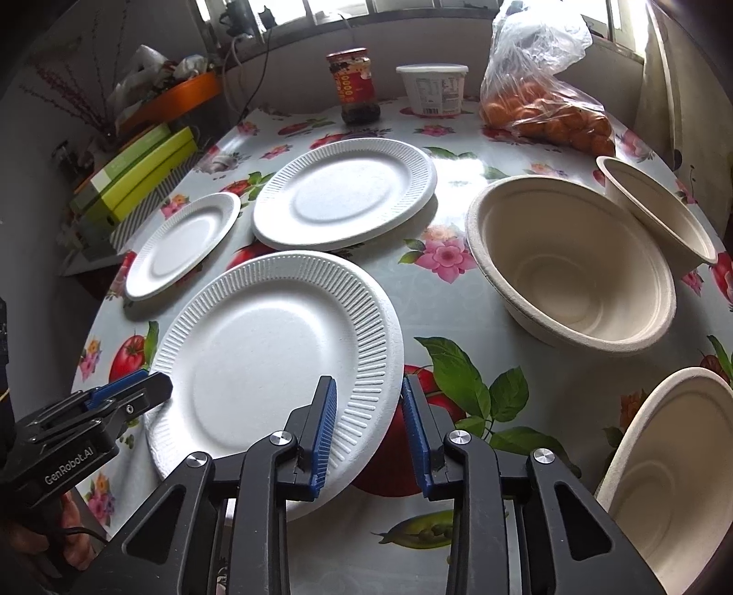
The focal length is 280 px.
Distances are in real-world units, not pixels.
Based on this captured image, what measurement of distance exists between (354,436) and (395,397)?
0.024 meters

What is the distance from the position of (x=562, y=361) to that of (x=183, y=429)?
223 mm

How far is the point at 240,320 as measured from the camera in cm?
17.7

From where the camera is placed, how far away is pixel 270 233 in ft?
0.728

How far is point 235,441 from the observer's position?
5.06 inches

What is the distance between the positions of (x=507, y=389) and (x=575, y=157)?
329 mm

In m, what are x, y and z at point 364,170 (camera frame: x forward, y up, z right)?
(0.259, 0.143, -0.001)

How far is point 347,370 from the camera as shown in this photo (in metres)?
0.137

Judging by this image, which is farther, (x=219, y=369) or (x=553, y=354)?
(x=219, y=369)

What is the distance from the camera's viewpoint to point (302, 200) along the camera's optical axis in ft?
0.832

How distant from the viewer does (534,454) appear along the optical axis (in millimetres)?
64

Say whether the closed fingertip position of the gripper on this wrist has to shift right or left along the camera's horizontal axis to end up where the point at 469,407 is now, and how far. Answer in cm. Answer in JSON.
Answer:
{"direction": "right", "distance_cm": 4.9}

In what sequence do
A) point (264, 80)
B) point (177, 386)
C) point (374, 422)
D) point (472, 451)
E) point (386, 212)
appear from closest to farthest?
point (472, 451) → point (374, 422) → point (177, 386) → point (386, 212) → point (264, 80)

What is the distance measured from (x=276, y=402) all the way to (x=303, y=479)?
8.0 cm

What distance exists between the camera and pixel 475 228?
128 mm

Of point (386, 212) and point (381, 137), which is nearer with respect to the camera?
point (386, 212)

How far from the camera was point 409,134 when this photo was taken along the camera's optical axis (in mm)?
325

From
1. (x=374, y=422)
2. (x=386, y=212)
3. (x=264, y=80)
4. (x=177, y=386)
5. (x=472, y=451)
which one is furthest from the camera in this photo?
(x=264, y=80)

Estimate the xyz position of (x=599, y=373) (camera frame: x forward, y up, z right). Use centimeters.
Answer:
(11.3, -3.5, 13.0)

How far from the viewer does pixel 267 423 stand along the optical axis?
0.132 m

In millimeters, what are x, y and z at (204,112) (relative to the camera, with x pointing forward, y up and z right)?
(497, 510, -414)

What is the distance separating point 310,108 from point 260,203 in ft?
1.573

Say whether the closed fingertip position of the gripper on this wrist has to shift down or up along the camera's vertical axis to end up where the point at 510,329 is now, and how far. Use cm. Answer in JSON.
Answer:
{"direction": "up", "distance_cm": 2.6}

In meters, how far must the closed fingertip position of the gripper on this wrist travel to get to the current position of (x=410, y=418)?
0.037

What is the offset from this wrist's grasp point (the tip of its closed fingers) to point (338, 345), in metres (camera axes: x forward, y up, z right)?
(0.019, 0.018, -0.016)

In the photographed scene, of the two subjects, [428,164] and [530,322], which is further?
[428,164]

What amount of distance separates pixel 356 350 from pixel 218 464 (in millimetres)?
87
